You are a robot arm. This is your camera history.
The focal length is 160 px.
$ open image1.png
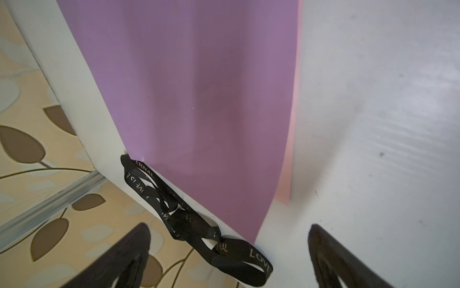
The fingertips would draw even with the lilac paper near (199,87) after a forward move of 3.7 inches.
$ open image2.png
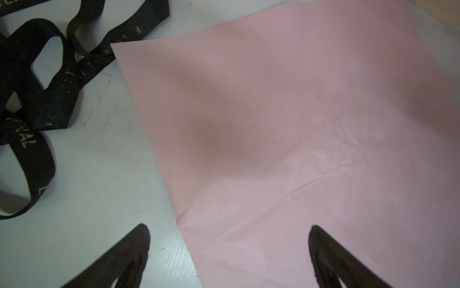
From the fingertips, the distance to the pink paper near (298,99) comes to 8.9 inches.
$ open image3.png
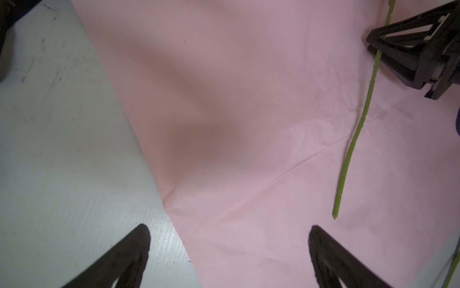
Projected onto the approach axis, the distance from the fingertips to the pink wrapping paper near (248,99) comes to 5.3 inches.
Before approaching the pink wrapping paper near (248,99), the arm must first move 1.0 inches right and 1.8 inches up.
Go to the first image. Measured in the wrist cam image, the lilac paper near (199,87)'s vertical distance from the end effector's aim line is 2.6 inches up.
